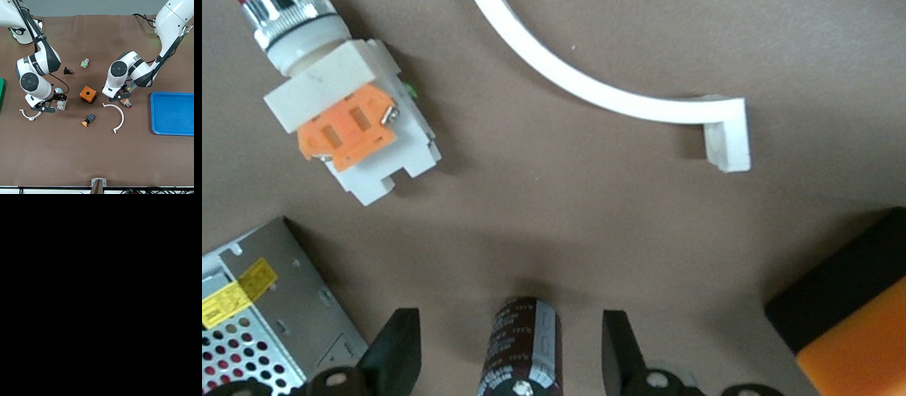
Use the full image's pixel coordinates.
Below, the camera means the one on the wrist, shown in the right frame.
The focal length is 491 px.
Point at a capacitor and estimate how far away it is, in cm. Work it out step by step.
Pixel: (521, 363)
Edge pixels: (484, 366), (562, 366)
Span in pixels = 562 - 484 = 78 px
Real span: about 2.8 cm
Distance = focal length * real span / span in pixels = 491 * 2.8 / 78 = 17.6 cm
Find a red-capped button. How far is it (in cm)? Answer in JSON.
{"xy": [336, 98], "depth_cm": 15.7}
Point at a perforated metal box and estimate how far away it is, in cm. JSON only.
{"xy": [222, 325], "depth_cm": 16.9}
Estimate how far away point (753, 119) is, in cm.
18.5
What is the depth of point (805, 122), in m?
0.18
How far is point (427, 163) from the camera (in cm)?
17.1
